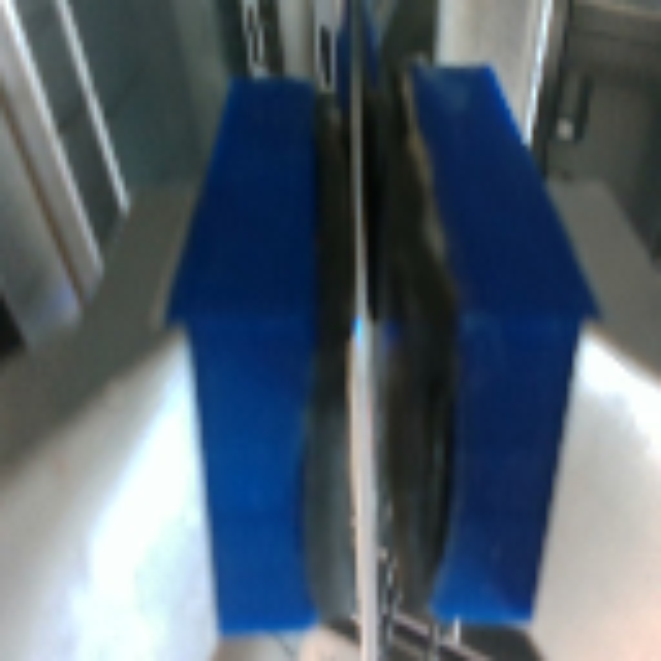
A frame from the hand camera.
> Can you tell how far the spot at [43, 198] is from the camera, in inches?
About 5.1in
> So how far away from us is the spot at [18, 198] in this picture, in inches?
About 5.1in
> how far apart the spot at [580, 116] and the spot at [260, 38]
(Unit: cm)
About 15.8cm
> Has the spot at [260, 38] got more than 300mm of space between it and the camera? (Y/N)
N
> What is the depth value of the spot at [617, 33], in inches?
About 11.2in
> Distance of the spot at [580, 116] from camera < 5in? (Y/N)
N
